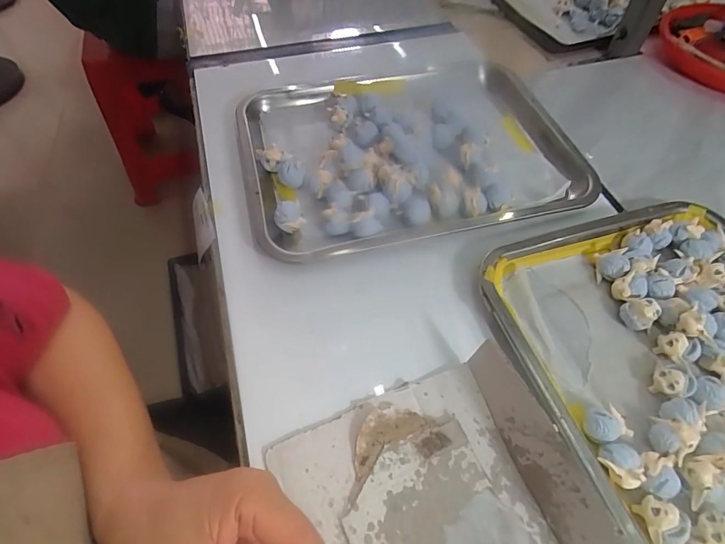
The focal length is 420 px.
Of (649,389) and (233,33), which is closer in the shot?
(649,389)

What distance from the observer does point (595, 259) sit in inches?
15.44

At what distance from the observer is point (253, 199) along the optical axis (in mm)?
416

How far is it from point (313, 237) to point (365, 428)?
189mm

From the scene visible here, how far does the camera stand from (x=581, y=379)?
332 mm

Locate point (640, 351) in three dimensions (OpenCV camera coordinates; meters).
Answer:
(0.231, 0.066, 0.347)

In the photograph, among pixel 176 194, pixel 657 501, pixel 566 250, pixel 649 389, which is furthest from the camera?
pixel 176 194

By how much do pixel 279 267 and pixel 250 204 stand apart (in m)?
0.080

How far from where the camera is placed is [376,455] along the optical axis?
0.291 meters

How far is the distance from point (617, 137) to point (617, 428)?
0.365 m

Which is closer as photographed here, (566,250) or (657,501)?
(657,501)

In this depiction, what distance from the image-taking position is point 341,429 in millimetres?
303

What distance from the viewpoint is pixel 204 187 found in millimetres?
438

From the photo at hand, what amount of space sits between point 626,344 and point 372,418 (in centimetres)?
22.5

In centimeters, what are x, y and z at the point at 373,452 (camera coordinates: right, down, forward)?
(0.8, 12.7, 29.3)

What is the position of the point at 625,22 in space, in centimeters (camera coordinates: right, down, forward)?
(38.3, -36.3, 60.6)

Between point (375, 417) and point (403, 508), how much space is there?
0.198 feet

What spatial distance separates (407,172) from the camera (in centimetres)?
42.2

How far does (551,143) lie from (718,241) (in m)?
0.186

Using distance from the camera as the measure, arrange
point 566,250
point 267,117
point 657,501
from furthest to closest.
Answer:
point 267,117, point 566,250, point 657,501

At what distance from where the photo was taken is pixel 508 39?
659 millimetres

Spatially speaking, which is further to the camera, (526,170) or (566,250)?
(526,170)

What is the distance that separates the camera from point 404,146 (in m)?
0.427
